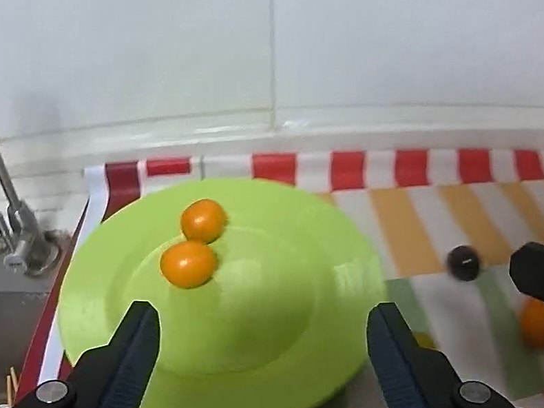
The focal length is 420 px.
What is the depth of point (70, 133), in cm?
37.0
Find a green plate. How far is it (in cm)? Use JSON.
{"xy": [258, 344], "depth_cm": 25.3}
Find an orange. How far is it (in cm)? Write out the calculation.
Position in the image: (189, 264)
Opposite edges: (164, 276), (212, 252)
Apparent span = √((212 − 164)² + (276 − 252)²) = 54 px
Actual span ≈ 3.8 cm
Depth = focal length × actual span / apparent span = 420 × 3.8 / 54 = 29.6 cm
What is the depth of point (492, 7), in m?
0.327
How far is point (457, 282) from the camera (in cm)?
29.1
